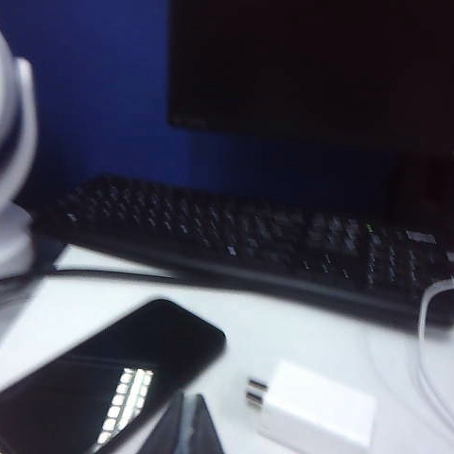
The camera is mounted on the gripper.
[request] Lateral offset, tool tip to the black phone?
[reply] 8.7 centimeters to the left
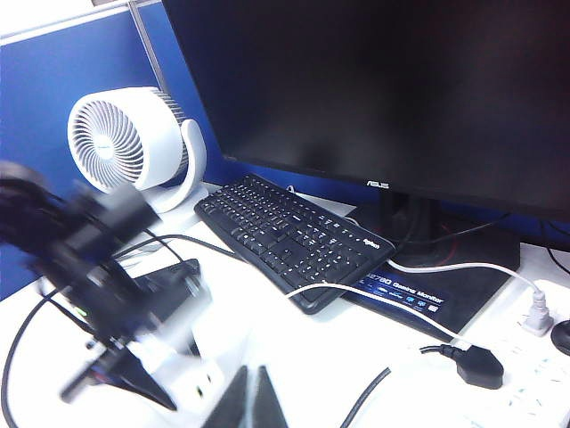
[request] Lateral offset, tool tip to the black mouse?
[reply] 25.4 centimeters to the right
